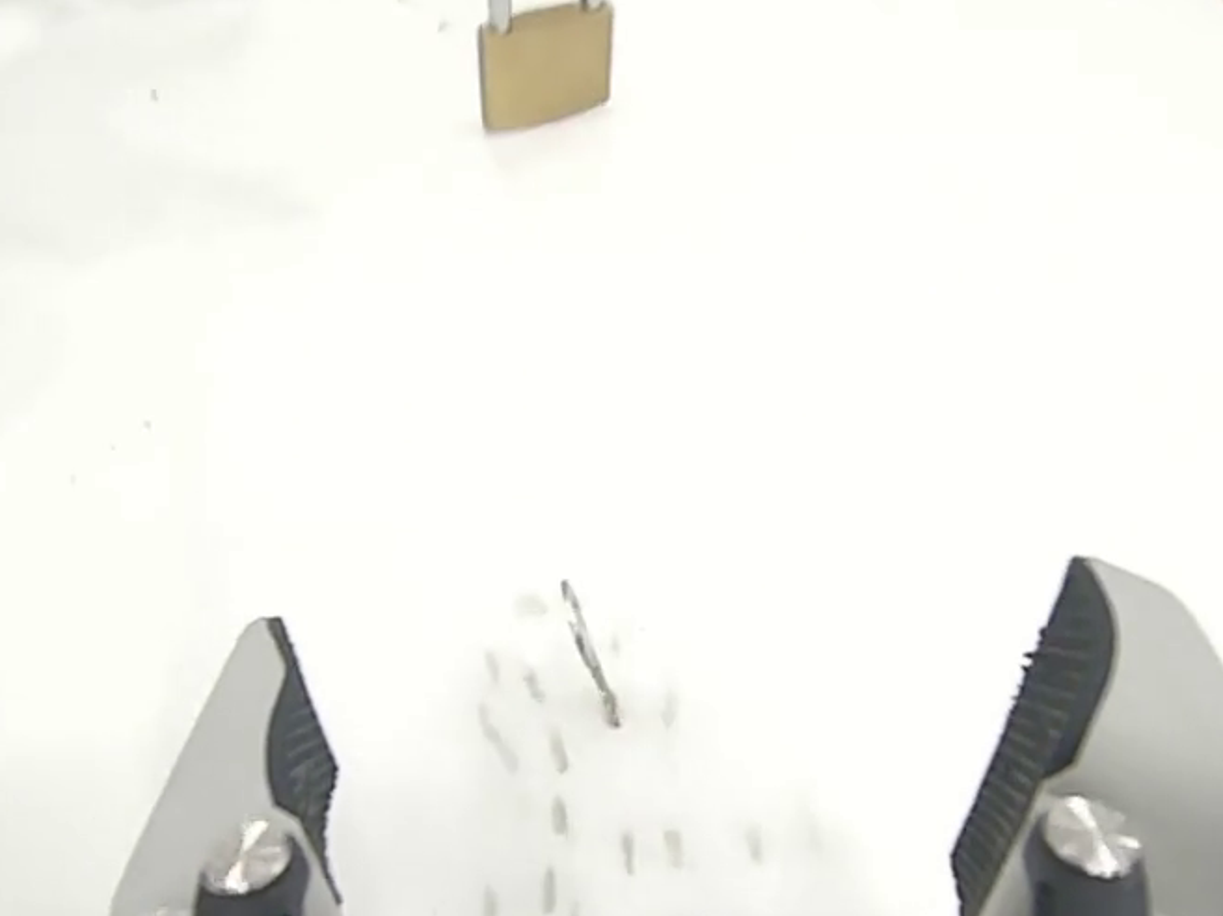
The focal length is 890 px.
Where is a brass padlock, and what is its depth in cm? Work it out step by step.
Position in the image: (538, 64)
Edge pixels: (488, 14), (611, 14)
Span in pixels = 611 - 488 = 123 px
Real span ≈ 3.9 cm
Depth = focal length · real span / span in pixels = 890 · 3.9 / 123 = 28.2 cm
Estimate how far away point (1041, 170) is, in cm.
29.9
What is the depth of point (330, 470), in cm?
22.6
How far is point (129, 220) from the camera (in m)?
0.27
